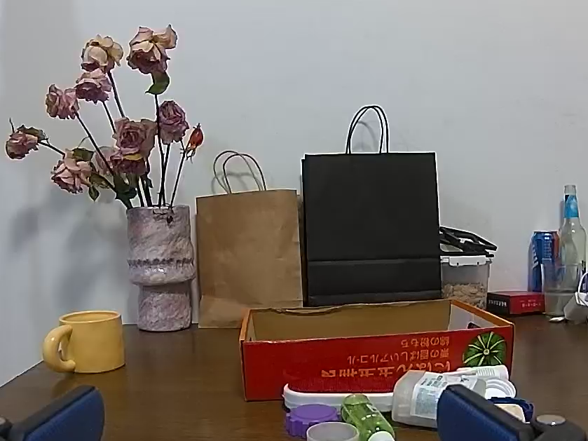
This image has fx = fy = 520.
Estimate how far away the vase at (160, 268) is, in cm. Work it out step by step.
Real size: about 12.8 cm
Endpoints: (129, 269), (195, 268)
Size in the image = sqrt((195 - 129)^2 + (269 - 268)^2) = 66 px
Depth = focal length * real size / size in the image = 520 * 12.8 / 66 = 100.8 cm
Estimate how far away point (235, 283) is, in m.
1.021
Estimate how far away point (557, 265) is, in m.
0.999
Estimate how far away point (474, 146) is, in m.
1.046
